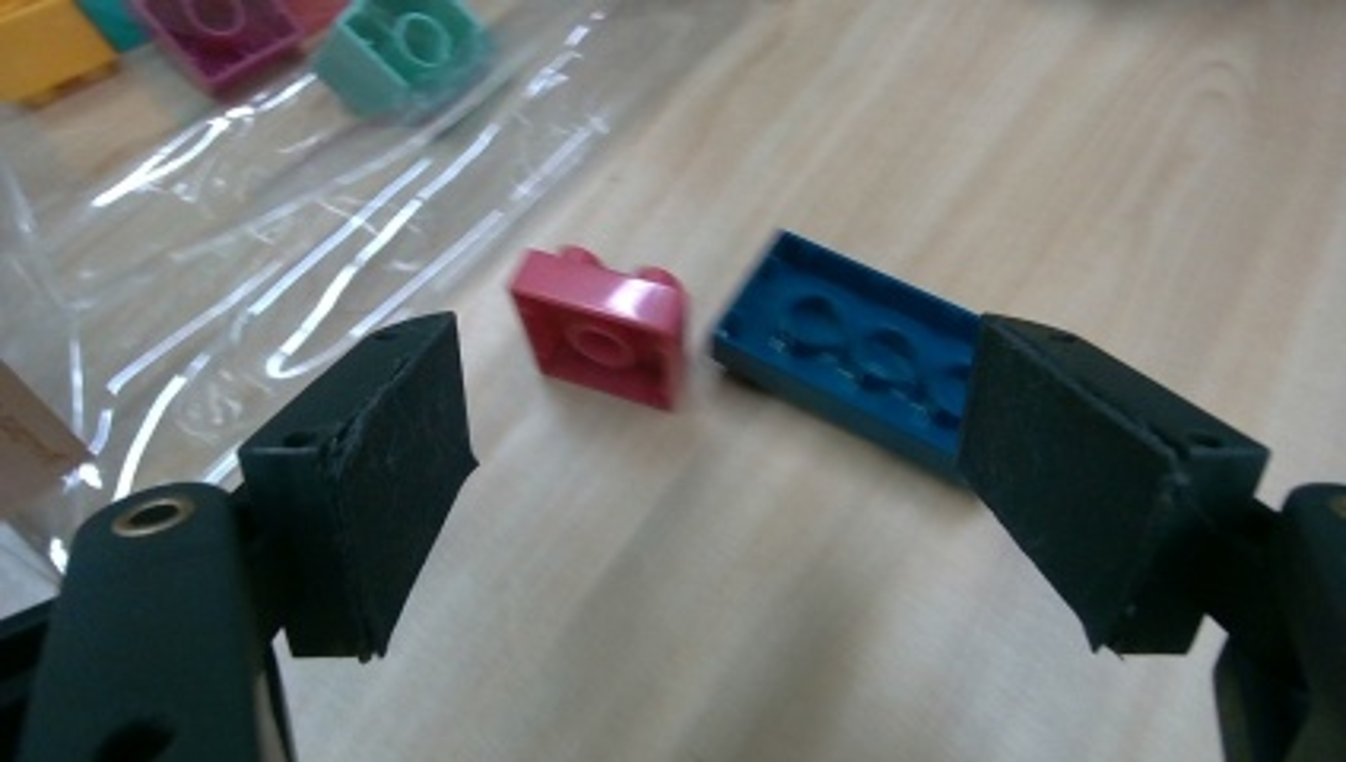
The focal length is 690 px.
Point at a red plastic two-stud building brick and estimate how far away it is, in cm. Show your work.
Position in the image: (604, 319)
Opposite edges: (514, 297), (682, 345)
Span in the image = sqrt((682 - 514)^2 + (345 - 297)^2) = 175 px
Physical span: about 3.2 cm
Distance = focal length * physical span / span in the image = 690 * 3.2 / 175 = 12.6 cm
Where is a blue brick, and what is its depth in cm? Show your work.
Position in the image: (833, 334)
Opposite edges: (829, 417), (894, 279)
Span in the image = sqrt((894 - 829)^2 + (417 - 279)^2) = 153 px
Physical span: about 3.1 cm
Distance = focal length * physical span / span in the image = 690 * 3.1 / 153 = 14.0 cm
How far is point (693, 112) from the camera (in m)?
0.19
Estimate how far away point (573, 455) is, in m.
0.14
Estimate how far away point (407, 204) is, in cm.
17.5
